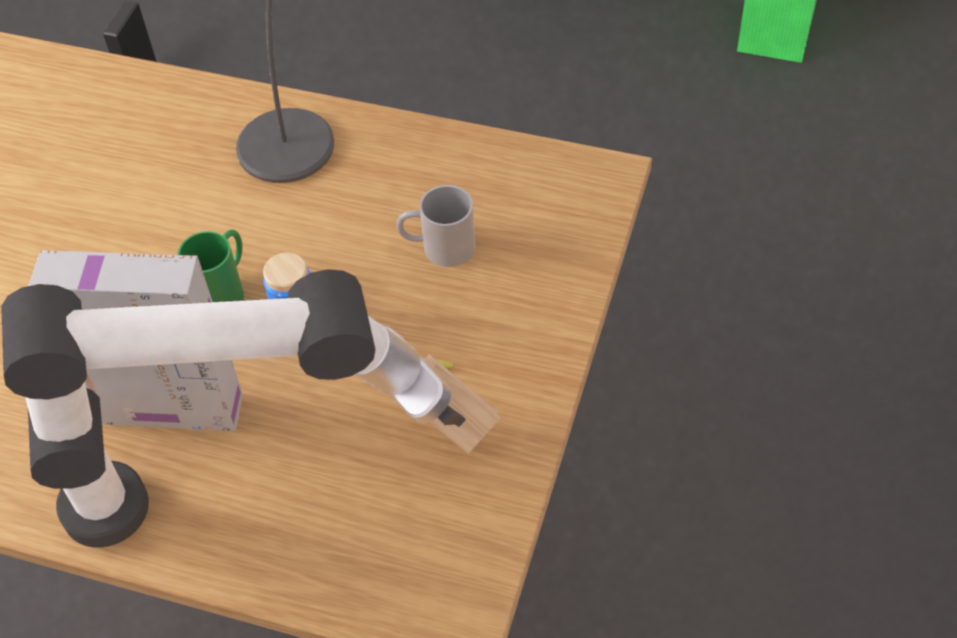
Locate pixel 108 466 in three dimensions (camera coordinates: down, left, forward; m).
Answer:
(0.184, 0.461, 1.716)

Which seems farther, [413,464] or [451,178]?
[451,178]

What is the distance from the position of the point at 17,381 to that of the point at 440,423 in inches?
21.45

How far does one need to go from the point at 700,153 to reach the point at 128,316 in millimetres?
2019

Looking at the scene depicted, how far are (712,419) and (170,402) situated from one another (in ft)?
4.423

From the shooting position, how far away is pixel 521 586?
174.0cm

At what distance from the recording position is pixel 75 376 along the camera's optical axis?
1.492 m

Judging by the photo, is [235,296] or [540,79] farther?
[540,79]

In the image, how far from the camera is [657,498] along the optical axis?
8.958 ft

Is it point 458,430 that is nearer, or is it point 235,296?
point 458,430

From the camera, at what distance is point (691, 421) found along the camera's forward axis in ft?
9.289

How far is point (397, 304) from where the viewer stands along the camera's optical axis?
1.987m

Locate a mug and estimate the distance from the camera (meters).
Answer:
(444, 237), 1.969 meters

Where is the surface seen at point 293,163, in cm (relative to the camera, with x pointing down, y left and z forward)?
(-24.2, 28.7, 213.3)

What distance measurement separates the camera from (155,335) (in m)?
1.501

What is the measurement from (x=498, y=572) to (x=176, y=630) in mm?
1093

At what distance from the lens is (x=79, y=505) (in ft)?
5.687

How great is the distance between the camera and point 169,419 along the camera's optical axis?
186.0 centimetres
